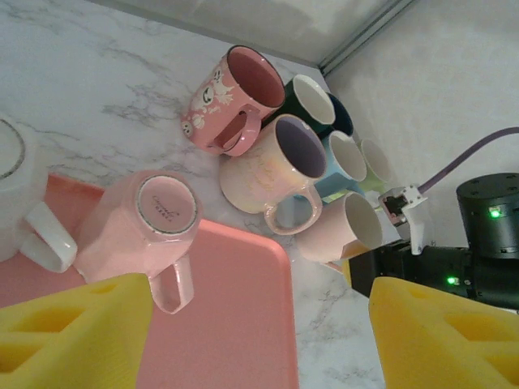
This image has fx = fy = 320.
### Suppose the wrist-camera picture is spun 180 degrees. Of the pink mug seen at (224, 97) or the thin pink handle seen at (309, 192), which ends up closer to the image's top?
the thin pink handle

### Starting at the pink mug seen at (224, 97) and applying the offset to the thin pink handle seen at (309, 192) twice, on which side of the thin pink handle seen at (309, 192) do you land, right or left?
right

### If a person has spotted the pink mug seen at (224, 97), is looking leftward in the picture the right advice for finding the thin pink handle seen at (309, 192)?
no

